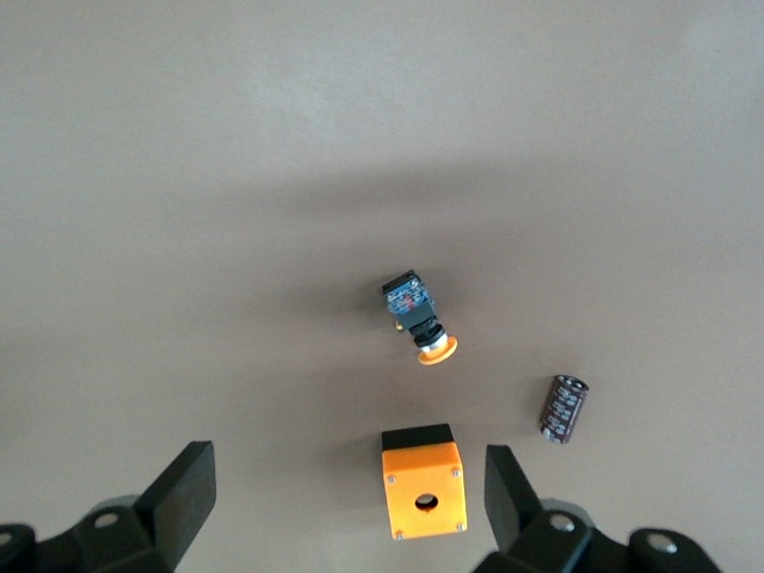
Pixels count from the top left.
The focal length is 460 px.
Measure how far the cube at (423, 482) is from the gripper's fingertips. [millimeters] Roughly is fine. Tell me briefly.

284 mm.

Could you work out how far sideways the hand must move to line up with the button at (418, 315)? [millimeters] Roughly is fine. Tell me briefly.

From here, 42 mm to the right.

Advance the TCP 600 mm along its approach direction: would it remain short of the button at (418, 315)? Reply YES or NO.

NO.

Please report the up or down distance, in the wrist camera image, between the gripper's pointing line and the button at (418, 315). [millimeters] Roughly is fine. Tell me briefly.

8 mm up.

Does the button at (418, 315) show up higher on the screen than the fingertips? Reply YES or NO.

YES.

